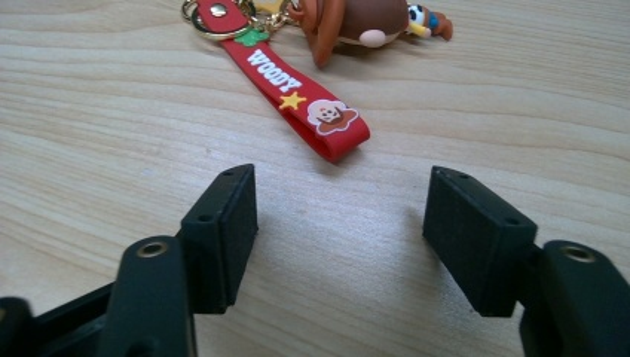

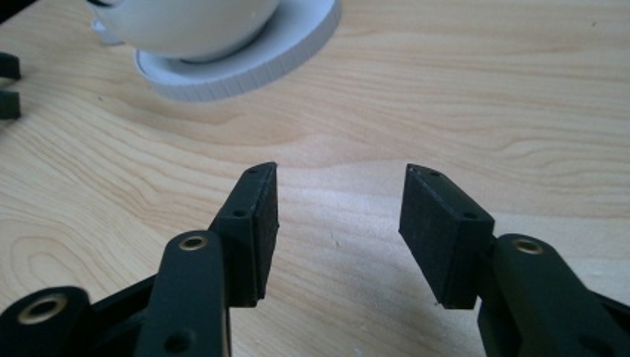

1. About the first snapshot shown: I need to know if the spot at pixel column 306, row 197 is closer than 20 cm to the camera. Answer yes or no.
yes
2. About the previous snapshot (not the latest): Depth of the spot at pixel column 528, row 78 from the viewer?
14.0 cm
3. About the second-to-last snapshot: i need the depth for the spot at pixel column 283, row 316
9.5 cm
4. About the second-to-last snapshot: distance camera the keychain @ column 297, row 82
12.7 cm
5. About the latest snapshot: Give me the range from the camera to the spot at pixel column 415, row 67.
18.9 cm
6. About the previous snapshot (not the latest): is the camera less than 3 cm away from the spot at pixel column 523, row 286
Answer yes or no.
no
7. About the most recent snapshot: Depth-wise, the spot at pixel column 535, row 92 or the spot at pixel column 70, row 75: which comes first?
the spot at pixel column 535, row 92
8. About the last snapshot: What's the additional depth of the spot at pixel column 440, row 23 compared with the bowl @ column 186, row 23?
3.3 cm
